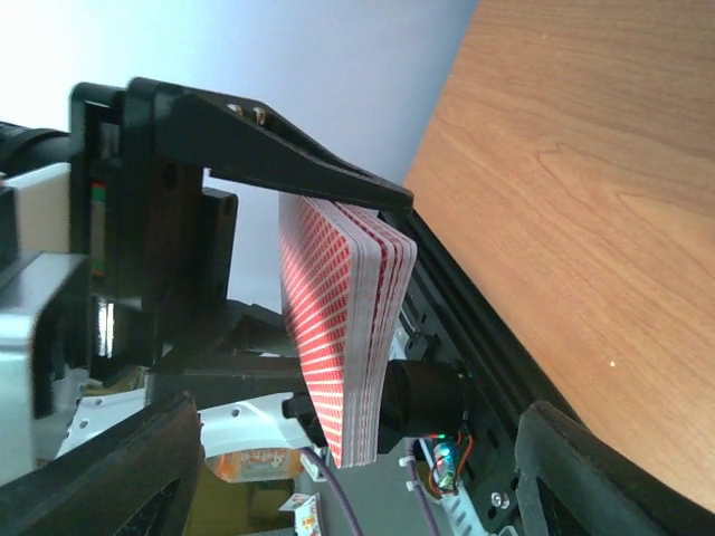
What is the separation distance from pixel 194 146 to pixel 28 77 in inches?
17.79

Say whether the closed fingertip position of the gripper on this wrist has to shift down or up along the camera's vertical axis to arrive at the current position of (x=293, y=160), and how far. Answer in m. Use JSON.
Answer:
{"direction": "up", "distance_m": 0.065}

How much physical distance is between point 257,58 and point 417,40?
0.181 metres

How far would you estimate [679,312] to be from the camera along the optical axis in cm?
22.3

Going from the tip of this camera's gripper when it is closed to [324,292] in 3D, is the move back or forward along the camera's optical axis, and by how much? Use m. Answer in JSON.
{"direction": "forward", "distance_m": 0.022}

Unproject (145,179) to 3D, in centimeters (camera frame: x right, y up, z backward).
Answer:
(-6.1, 2.5, -12.5)

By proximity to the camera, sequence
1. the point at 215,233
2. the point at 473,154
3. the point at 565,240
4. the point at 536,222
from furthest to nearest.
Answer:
the point at 473,154
the point at 536,222
the point at 565,240
the point at 215,233

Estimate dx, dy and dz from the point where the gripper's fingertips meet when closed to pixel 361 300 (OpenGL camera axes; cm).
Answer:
(0.0, 2.6, -0.3)

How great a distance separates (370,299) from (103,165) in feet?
0.292

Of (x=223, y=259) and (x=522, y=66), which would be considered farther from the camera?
(x=522, y=66)

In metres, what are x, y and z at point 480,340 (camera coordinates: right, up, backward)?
(0.104, -0.062, -0.369)

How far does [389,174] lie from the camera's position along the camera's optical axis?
58.3cm

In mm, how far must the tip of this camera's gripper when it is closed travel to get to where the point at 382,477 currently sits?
435

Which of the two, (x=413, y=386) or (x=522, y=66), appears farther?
(x=522, y=66)

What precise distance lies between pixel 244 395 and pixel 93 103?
0.341ft

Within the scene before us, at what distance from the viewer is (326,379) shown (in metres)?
0.121

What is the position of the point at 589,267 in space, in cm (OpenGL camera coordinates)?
(14.7, 0.0, -27.8)

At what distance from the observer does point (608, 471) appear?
6.1 cm

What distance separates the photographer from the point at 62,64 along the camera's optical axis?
17.17 inches

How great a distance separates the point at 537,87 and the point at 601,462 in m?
0.347

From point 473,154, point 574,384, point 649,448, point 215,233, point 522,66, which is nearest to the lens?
point 215,233

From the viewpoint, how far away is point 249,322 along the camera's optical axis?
0.189 meters

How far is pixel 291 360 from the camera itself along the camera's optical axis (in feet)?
0.527

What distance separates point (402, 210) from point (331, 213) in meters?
0.030

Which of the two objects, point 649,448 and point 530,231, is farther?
point 530,231

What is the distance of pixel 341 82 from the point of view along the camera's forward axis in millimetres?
504

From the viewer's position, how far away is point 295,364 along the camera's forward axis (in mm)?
158
